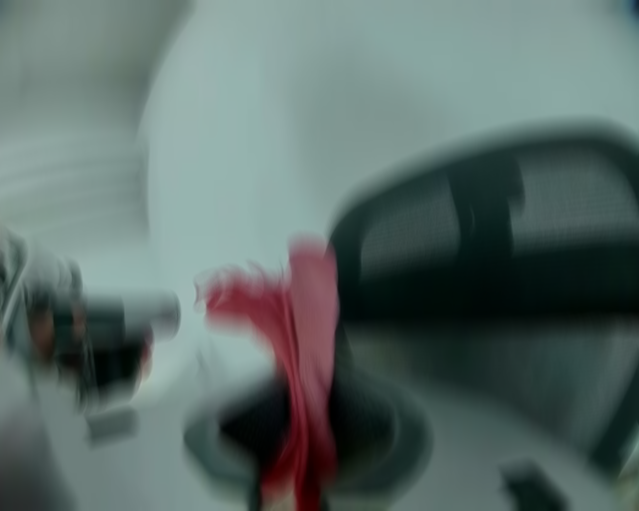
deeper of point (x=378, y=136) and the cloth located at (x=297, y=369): point (x=378, y=136)
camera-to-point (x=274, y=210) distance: 42 cm
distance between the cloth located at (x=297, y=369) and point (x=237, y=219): 50 cm
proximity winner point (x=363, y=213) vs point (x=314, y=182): point (x=363, y=213)
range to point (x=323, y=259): 11 cm
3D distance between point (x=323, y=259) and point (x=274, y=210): 34 cm
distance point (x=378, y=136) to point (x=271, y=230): 30 cm
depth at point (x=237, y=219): 50 cm
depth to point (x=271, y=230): 43 cm
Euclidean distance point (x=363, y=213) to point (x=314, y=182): 20 cm
